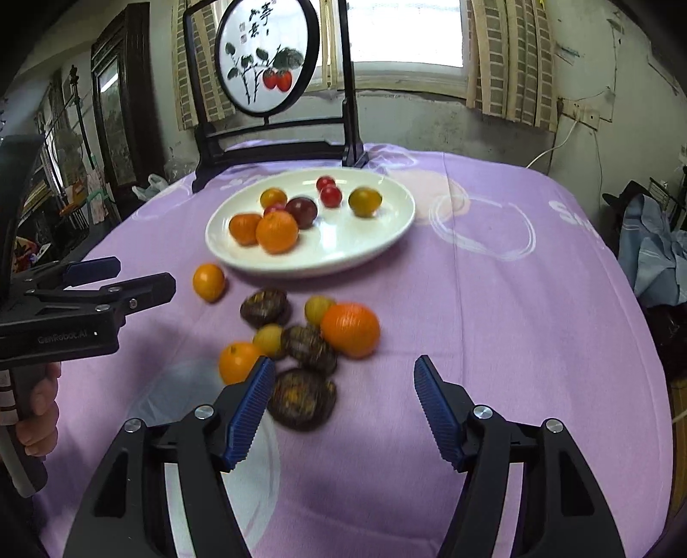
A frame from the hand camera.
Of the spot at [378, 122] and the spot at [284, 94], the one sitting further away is the spot at [378, 122].
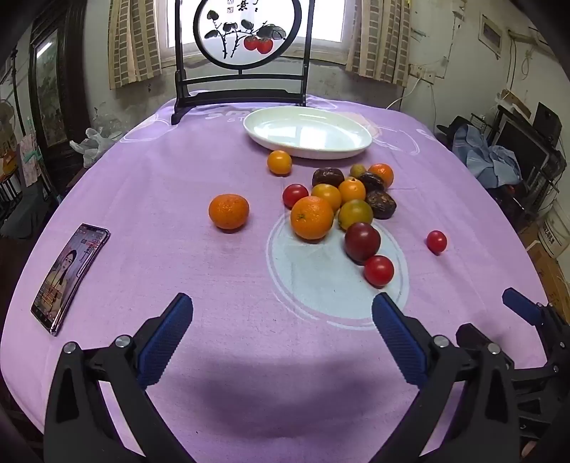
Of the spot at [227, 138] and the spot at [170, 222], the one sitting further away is the spot at [227, 138].
